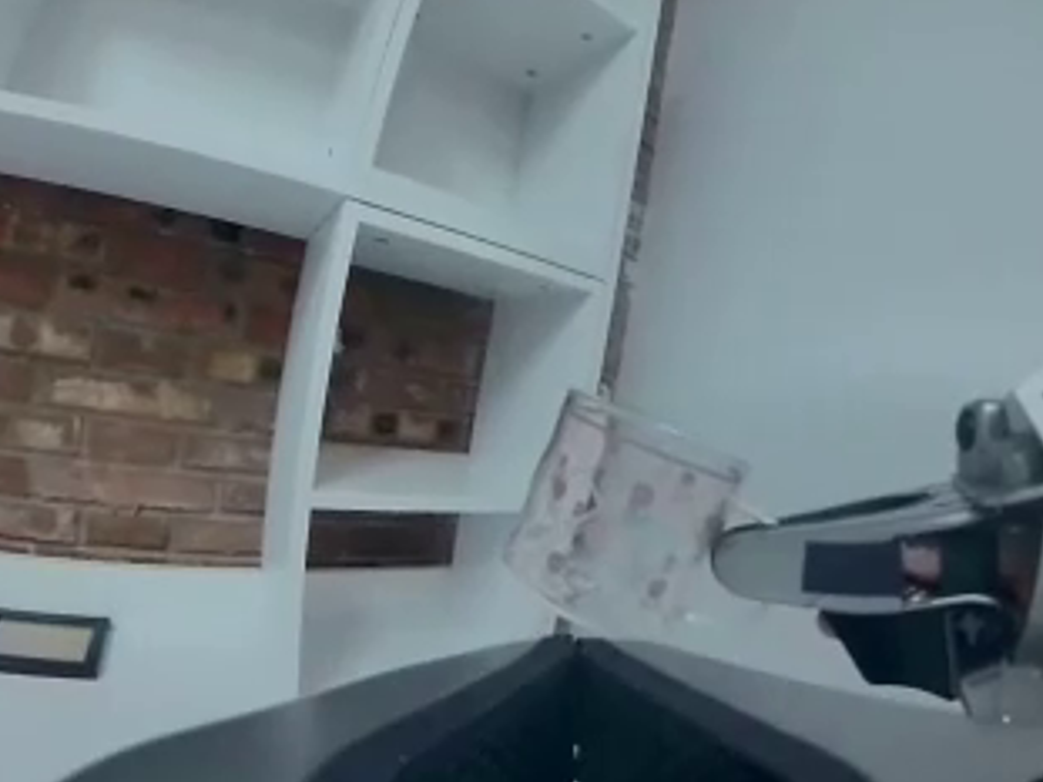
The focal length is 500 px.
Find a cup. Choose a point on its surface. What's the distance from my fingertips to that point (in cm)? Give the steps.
Where the fingertips would meet: pixel (610, 621), depth ≈ 11.0 cm
Cup: pixel (628, 505), depth ≈ 19.4 cm
Forward = object depth − fingertip depth = 19.4 − 11.0 = 8.4 cm
Right of the fingertips ≈ 1.3 cm
Down from the fingertips ≈ -0.8 cm
Distance = √(forward² + right² + down²) = √(8.4² + 1.3² + (-0.8)²) = 8.5 cm
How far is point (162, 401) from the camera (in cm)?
55.5
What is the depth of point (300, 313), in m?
0.512
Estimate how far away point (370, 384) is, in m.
0.720
